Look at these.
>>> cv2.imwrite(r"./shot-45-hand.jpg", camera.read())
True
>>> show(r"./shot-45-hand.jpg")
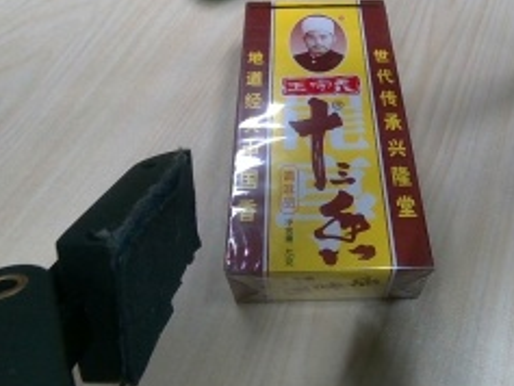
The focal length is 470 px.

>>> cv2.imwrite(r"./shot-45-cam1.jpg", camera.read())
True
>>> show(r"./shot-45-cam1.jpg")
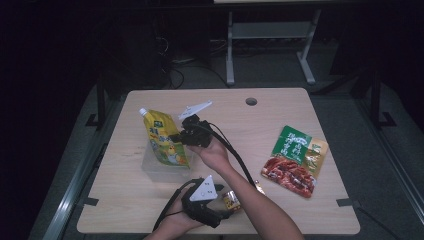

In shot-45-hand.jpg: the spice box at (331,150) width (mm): 57
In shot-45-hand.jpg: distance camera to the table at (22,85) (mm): 200
